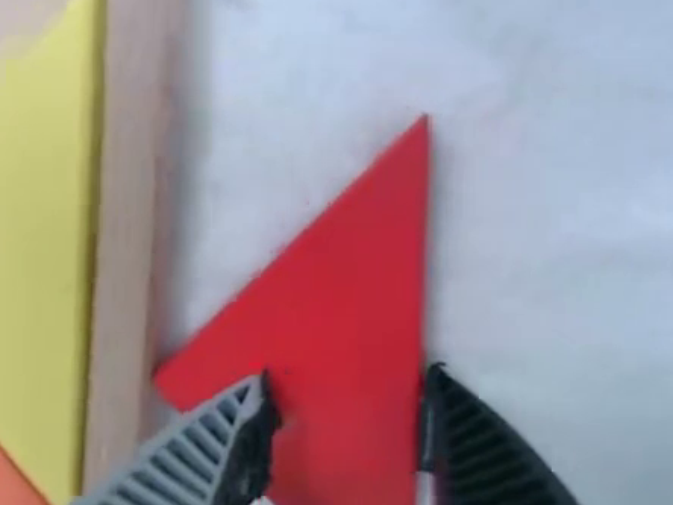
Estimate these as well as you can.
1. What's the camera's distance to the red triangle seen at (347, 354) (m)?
~0.121m.
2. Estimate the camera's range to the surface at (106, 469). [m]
~0.133m.
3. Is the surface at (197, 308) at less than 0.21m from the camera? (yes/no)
Yes.
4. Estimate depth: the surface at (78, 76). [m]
~0.114m.
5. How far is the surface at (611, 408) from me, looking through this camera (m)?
~0.123m.
